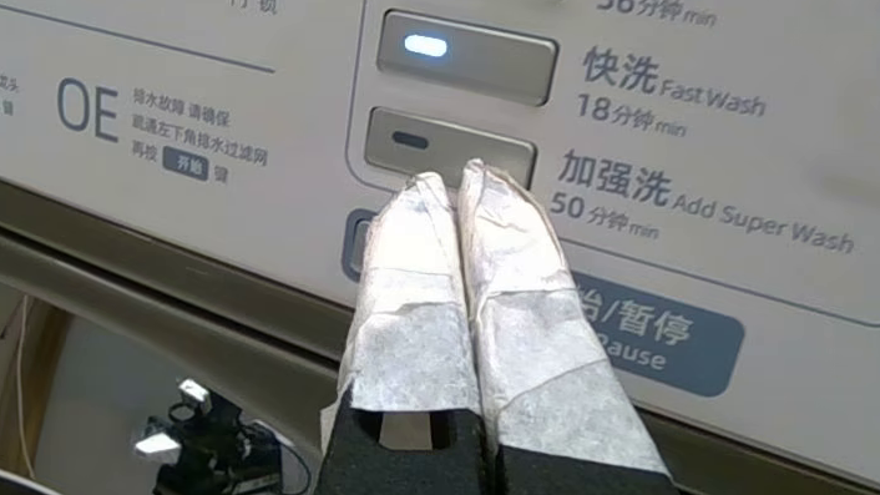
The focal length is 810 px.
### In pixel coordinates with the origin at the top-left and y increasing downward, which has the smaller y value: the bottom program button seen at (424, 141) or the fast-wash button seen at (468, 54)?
the fast-wash button

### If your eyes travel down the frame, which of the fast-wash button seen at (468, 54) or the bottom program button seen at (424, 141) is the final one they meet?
the bottom program button

